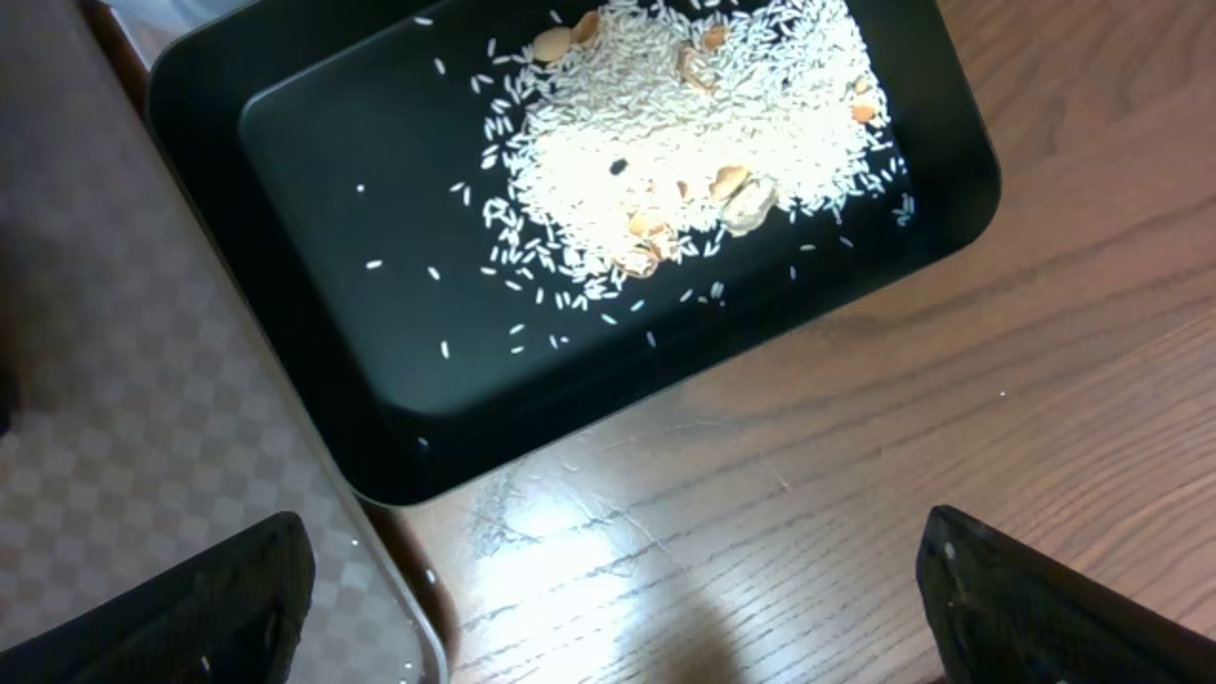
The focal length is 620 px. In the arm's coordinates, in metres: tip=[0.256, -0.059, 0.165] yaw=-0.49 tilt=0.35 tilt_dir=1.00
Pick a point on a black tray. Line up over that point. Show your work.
Black tray: at (293, 69)
Spot straight below the gripper: (592, 388)
Error right in the image ≈ -0.122 m
Error up in the image ≈ 0.132 m
Image right, in the arm's axes = (cos(yaw), sin(yaw)) = (cos(-0.49), sin(-0.49)) = (0.882, -0.471)
Image up, in the arm's axes = (-sin(yaw), cos(yaw)) = (0.471, 0.882)
Move = error right × image right + error up × image up = -0.122 × (0.882, -0.471) + 0.132 × (0.471, 0.882) = (-0.045, 0.174) m
New position = tip + move = (0.256, -0.059) + (-0.045, 0.174) = (0.211, 0.115) m
Distance to move = √((-0.045)² + 0.174²) = 0.180 m
Lined up before moving (within 0.02 m)? 0.180 ≥ 0.02, so no
